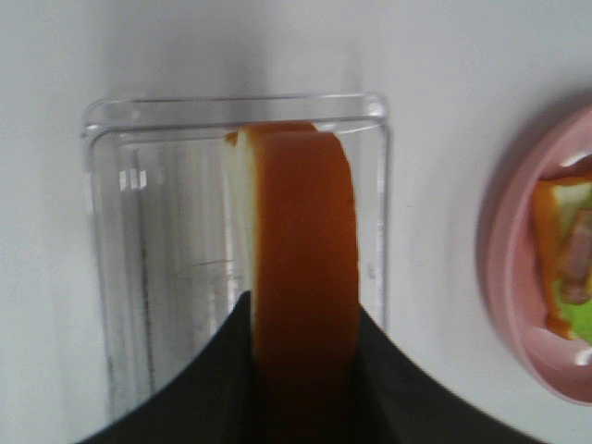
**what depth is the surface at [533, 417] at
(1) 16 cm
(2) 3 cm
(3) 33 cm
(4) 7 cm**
(3) 33 cm

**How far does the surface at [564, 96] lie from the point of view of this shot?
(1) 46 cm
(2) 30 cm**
(2) 30 cm

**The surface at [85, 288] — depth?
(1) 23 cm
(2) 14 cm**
(1) 23 cm

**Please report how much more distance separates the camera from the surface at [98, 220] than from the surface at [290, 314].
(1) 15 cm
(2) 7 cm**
(1) 15 cm

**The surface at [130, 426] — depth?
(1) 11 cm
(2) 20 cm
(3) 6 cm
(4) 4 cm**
(3) 6 cm

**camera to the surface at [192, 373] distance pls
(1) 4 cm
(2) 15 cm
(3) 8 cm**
(3) 8 cm

